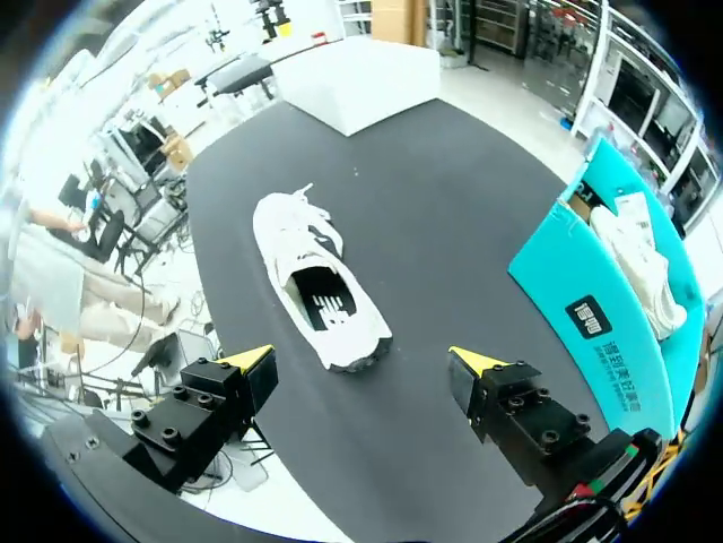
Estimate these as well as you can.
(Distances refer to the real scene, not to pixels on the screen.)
The spot at pixel (412, 279) and the spot at pixel (327, 266) sit about 13 centimeters from each other.
Taking depth into account, the spot at pixel (534, 113) and the spot at pixel (454, 243) are 264 centimeters apart.
distance from the spot at pixel (460, 427) to the spot at pixel (398, 214) is roughly 31 centimeters
From the lens, the spot at pixel (460, 427) is about 23 centimeters away.
The camera sees the spot at pixel (327, 266) at a depth of 24 centimeters.
The distance between the lens and the spot at pixel (534, 113) is 163 centimeters.
Looking through the camera, the spot at pixel (454, 243) is about 33 centimeters away.
